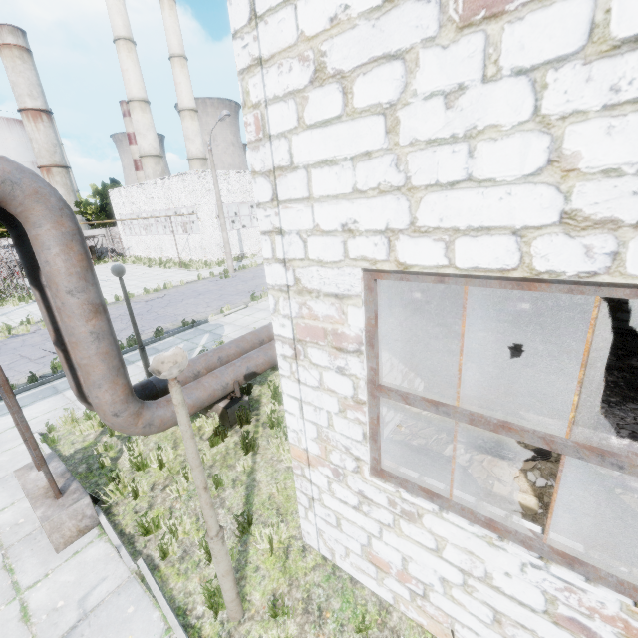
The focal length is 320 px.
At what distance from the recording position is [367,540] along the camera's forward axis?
359 centimetres

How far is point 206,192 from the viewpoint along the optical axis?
2784 cm

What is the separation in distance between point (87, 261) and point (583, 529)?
706 cm

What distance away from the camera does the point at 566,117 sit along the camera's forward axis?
1.55 meters

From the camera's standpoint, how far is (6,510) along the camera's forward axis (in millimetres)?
5383

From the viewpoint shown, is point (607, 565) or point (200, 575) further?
point (200, 575)

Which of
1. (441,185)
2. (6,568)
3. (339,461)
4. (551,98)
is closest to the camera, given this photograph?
(551,98)

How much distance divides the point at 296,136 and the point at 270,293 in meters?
1.43

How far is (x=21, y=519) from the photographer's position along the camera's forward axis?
5.19m

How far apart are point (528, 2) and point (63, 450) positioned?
928 centimetres

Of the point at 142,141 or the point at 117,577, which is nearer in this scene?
the point at 117,577

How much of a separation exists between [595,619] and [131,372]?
10938 mm

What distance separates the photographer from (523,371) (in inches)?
291

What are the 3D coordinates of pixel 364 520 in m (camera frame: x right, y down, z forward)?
(0.50, 2.22, 3.51)

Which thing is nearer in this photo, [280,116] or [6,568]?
[280,116]

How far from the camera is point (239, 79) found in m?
2.64

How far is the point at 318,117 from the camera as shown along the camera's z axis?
233 cm

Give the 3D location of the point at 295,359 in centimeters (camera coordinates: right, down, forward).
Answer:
(-25, 42, 334)

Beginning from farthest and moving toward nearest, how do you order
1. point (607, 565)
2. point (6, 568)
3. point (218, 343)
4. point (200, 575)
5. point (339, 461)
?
1. point (218, 343)
2. point (6, 568)
3. point (200, 575)
4. point (339, 461)
5. point (607, 565)

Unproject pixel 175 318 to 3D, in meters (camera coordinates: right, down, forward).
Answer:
(-6.62, -0.02, 14.77)

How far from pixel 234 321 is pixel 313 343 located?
36.6ft

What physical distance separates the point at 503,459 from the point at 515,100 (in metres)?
4.20

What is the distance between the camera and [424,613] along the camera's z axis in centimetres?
339
